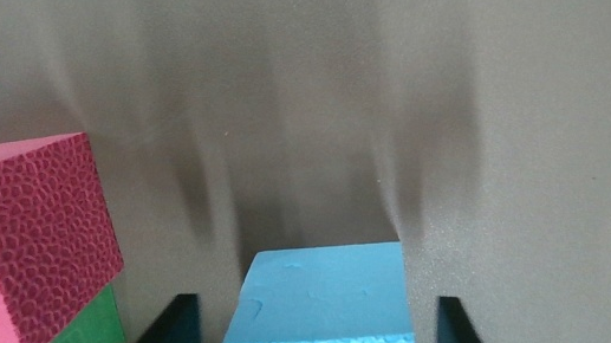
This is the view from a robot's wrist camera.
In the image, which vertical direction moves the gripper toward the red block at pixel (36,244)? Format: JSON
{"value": "up"}
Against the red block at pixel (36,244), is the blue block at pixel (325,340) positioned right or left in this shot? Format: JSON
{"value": "right"}
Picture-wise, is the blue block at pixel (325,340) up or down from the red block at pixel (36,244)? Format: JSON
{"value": "down"}
